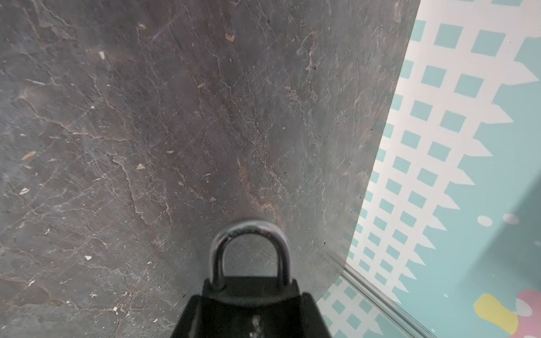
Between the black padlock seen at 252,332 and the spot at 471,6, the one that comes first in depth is the black padlock seen at 252,332.
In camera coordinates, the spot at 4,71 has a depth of 116 millimetres.
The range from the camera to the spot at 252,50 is 219 millimetres.
